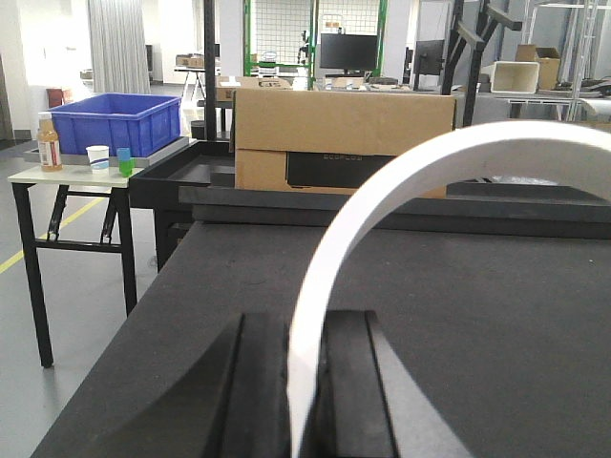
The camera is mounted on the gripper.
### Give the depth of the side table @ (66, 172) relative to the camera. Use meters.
1.658

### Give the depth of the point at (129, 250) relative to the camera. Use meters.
1.647

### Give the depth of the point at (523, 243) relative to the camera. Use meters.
1.004

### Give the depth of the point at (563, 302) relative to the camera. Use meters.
0.767

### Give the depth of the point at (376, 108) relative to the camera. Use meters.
1.022

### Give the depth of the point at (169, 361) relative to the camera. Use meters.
0.610

